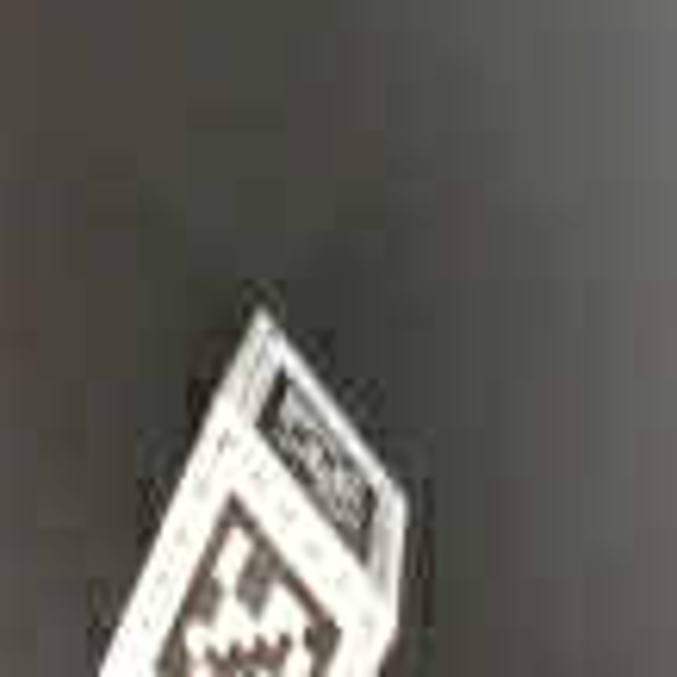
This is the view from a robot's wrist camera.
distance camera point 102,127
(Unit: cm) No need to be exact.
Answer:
16 cm
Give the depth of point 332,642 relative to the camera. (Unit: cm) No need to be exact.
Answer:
14 cm
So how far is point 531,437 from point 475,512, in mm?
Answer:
12 mm
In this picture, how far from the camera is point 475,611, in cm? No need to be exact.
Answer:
17 cm
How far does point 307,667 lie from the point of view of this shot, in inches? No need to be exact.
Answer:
5 in
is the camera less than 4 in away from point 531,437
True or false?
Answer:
False
